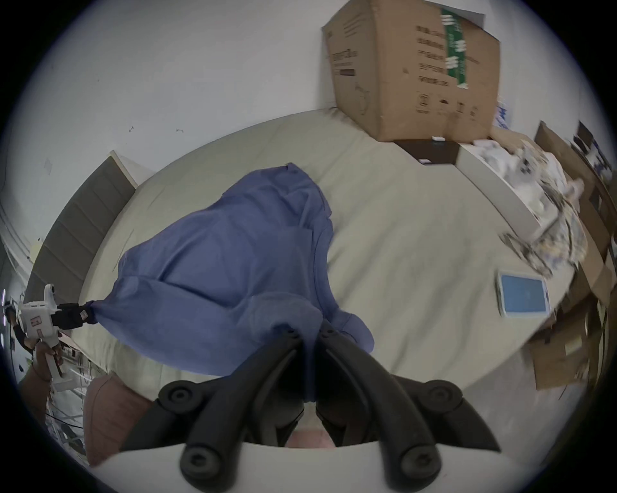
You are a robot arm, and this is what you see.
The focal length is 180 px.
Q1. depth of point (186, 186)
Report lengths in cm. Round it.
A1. 54 cm

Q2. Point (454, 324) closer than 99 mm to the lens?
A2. no

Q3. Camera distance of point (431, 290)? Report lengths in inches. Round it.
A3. 8 in

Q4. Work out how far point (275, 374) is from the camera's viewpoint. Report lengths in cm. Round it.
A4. 6 cm

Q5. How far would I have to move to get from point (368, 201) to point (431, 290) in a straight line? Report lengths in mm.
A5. 189 mm

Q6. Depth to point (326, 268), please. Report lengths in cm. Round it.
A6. 25 cm

